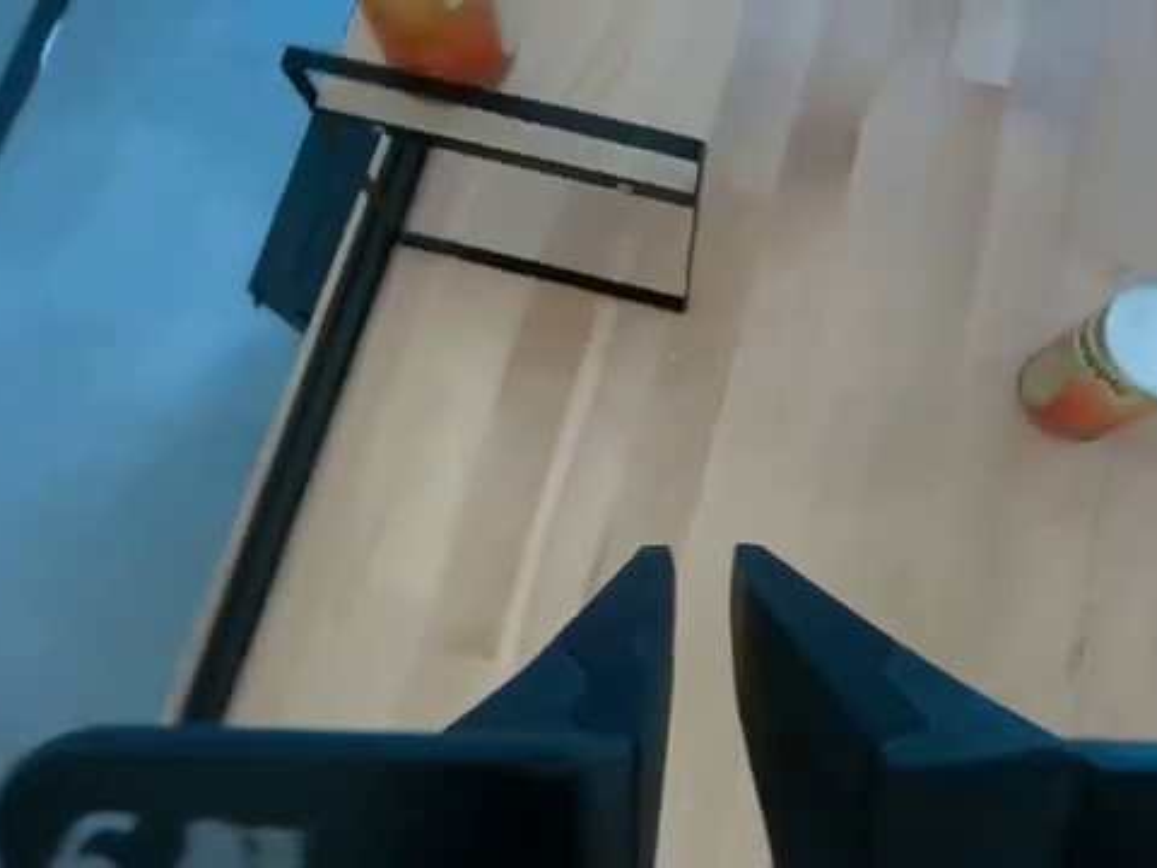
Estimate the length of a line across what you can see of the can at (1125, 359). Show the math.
Actual span ~ 6.2 cm
Opposite edges: (1106, 307), (1146, 415)
Apparent span = sqrt((1146 - 1106)**2 + (415 - 307)**2) = 115 px
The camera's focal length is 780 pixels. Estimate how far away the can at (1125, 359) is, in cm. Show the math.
Depth = focal length * actual span / apparent span = 780 * 6.2 / 115 = 42.1 cm
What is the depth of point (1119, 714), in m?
0.449
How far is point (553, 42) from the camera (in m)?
0.563
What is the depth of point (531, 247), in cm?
52.8
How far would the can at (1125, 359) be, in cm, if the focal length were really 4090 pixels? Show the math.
Depth = focal length * actual span / apparent span = 4090 * 6.2 / 115 = 220.5 cm
